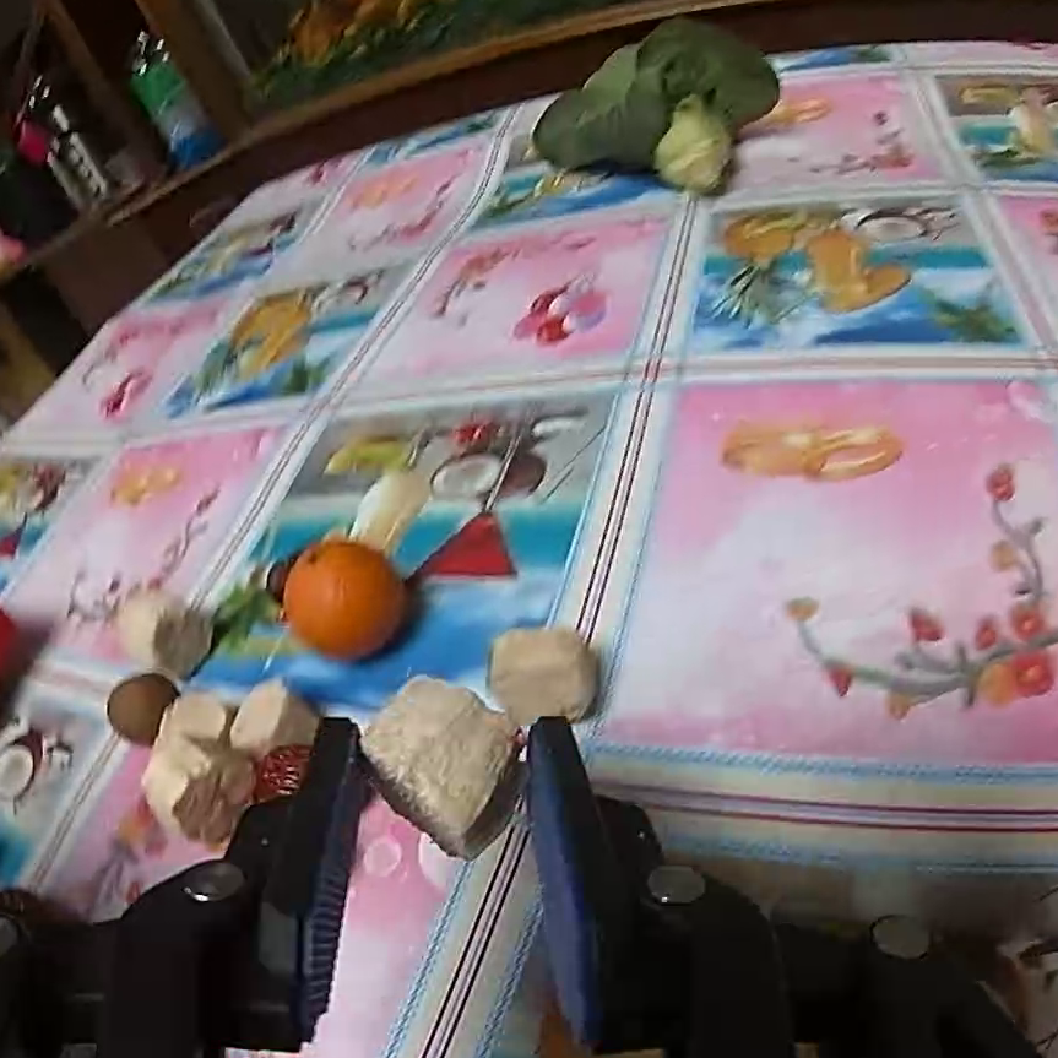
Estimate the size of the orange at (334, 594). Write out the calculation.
True size ≈ 3.4 cm
Edges: (289, 571), (400, 627)
Size in the image = √((400 - 289)² + (627 - 571)²) = 124 px
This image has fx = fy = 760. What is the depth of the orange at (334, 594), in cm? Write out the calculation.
Depth = focal length × true size / size in the image = 760 × 3.4 / 124 = 20.8 cm
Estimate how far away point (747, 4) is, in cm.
84.3
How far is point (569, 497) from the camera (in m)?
0.22
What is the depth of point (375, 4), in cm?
108.0
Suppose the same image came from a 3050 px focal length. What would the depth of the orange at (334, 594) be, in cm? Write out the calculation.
Depth = focal length × true size / size in the image = 3050 × 3.4 / 124 = 83.6 cm
